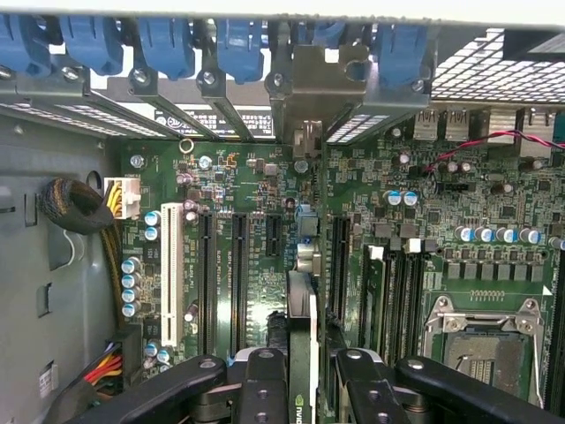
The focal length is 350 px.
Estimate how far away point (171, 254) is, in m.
0.205
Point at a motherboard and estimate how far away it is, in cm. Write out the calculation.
Location: (430, 256)
Edge pixels: (123, 237), (558, 268)
Apparent size = √((558 - 123)² + (268 - 237)²) = 436 px
Real size ≈ 27.2 cm
Depth = focal length × real size / apparent size = 350 × 27.2 / 436 = 21.8 cm
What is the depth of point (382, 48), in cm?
8.9
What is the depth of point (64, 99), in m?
0.106
